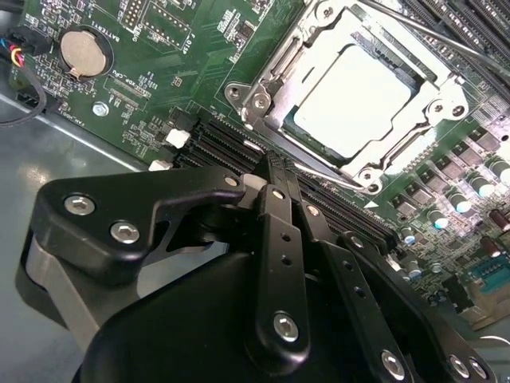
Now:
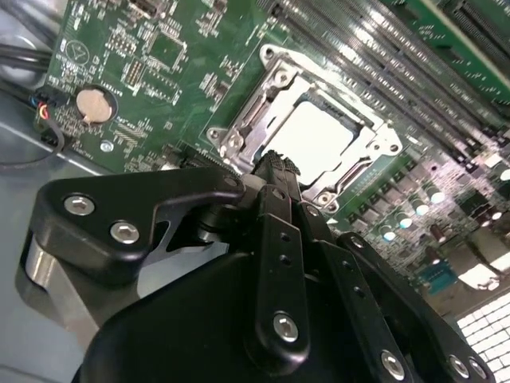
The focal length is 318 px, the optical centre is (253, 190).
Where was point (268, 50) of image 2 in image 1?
out of view
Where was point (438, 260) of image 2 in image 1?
[497, 252]
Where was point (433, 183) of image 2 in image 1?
[500, 158]
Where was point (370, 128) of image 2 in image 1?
[433, 83]
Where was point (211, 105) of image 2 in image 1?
[232, 54]
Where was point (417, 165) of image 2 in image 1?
[486, 133]
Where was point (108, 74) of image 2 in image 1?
[101, 12]
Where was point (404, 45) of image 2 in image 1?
out of view
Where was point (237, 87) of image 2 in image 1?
[265, 28]
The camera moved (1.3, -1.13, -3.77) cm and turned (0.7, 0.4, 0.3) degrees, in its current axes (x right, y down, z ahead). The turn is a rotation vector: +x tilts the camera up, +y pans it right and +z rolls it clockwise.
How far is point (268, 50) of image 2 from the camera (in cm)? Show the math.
In image 1: out of view, so can't triangulate
Depth by eye: about 16.6 cm
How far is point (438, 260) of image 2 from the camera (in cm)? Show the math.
In image 1: (497, 252)
Lens distortion: small
Without the rotation = (497, 252) rotated by (-0.7, -0.4, -0.3) degrees = (494, 254)
Parallax in x = 494 - 438 = 56 px
Pixels from centre = 494 - 253 = 241 px
Depth = (focal length * move right - pixels from centre * move ahead) / parallax = (318 * 1.3 - 241 * (-3.77)) / 56 = (413.4 - (-908.57)) / 56 = 1321.97 / 56 = 23.6 cm
